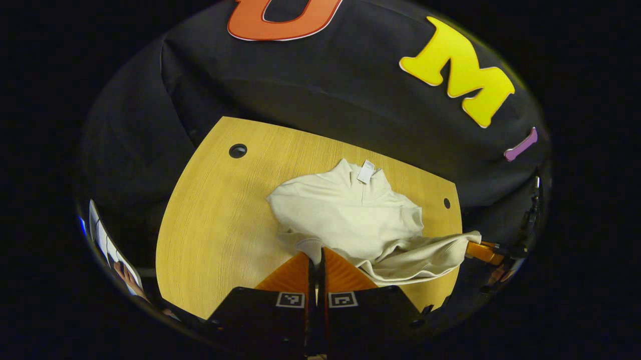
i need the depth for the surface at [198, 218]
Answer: 24 cm.
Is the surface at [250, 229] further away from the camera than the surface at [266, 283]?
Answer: Yes.
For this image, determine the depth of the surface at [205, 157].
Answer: 31 cm.
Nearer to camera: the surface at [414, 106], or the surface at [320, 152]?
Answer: The surface at [414, 106].
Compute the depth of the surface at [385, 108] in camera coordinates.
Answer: 27 cm.
